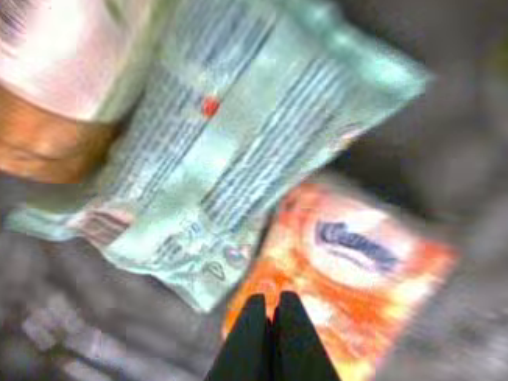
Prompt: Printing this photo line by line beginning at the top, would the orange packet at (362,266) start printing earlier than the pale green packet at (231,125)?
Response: No

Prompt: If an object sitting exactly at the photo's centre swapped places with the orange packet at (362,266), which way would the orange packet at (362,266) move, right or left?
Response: Left

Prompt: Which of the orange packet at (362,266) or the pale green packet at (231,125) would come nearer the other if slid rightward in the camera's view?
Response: The pale green packet

